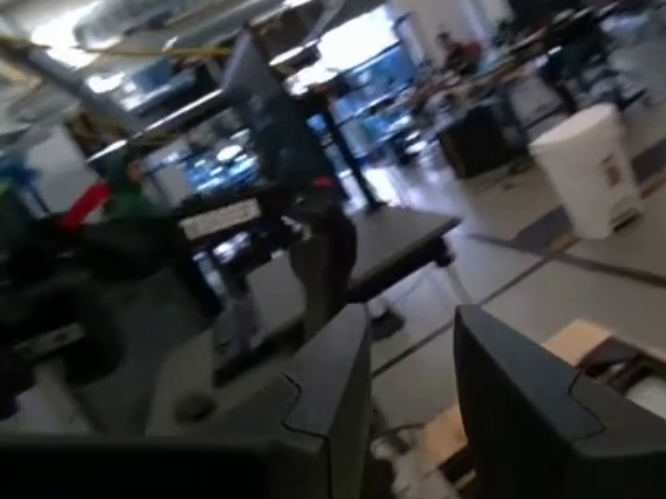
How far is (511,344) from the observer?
0.084 meters

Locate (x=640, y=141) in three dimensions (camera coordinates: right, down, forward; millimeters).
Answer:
(2226, -783, 3710)

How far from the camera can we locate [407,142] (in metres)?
5.409

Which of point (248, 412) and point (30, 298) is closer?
point (248, 412)

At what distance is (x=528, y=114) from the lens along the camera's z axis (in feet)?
15.671

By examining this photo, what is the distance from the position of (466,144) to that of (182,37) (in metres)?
3.089

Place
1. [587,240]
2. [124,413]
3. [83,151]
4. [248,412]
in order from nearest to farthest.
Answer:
[248,412]
[124,413]
[587,240]
[83,151]

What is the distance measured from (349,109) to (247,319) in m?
4.475

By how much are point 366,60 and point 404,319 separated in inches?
127.38

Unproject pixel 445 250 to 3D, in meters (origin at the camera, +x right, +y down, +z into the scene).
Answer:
(0.239, 0.001, 1.125)

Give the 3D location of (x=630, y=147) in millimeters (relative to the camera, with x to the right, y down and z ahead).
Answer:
(2161, -737, 3728)

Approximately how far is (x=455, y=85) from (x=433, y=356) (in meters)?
3.393

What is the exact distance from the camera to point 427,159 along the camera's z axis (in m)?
5.447

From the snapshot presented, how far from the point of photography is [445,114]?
5246 mm

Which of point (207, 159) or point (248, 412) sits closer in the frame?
point (248, 412)

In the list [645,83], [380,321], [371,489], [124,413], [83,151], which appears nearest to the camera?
[371,489]

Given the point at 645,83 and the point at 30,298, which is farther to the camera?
the point at 645,83

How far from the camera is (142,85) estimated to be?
5.521 metres

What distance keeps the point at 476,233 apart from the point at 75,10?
3.550 metres

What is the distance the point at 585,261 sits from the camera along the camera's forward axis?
2700 millimetres

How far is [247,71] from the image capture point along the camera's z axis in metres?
1.122

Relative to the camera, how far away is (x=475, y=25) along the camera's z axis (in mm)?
5134

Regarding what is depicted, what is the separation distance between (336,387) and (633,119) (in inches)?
193.68
